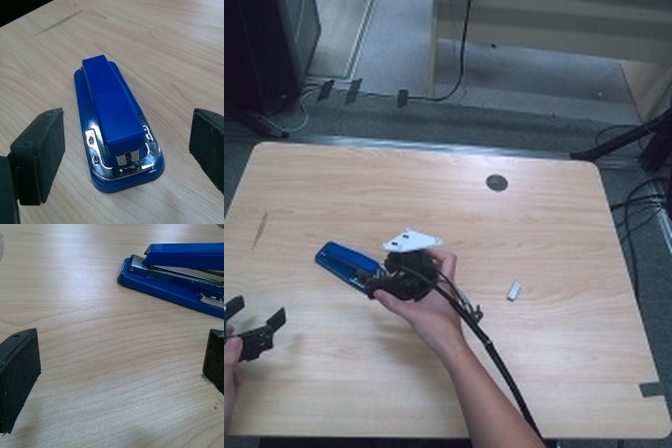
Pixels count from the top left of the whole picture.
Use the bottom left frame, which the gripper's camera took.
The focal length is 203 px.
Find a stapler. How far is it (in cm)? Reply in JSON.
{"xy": [190, 277], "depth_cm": 20.6}
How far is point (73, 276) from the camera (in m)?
0.205
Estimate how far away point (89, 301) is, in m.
0.184
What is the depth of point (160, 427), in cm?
12.0
